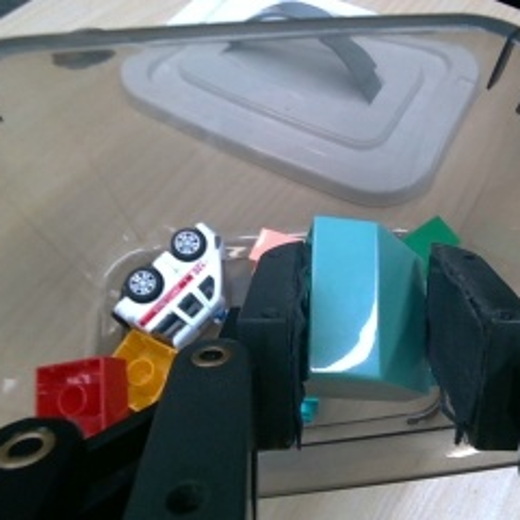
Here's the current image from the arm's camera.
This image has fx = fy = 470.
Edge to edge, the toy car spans 5.2 cm.
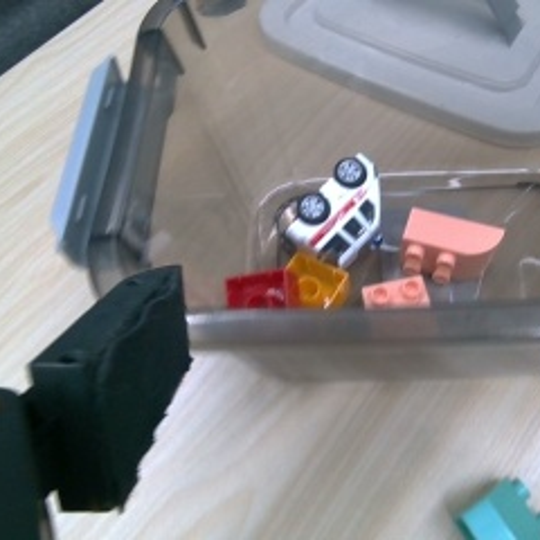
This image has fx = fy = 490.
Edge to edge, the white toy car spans 3.6 cm.
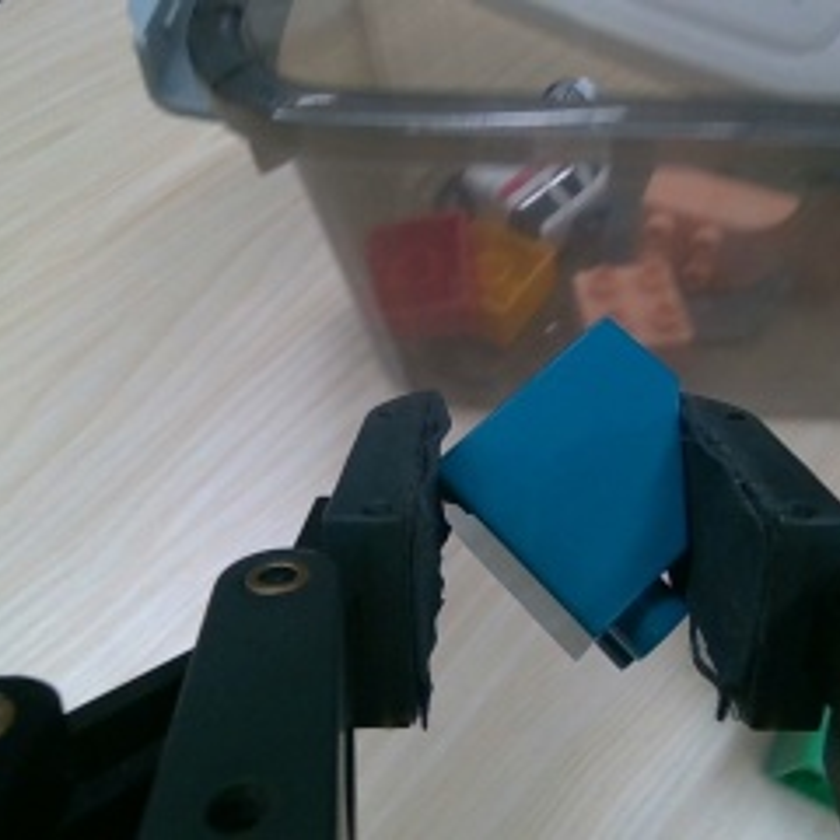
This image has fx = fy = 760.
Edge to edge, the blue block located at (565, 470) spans 3.2 cm.
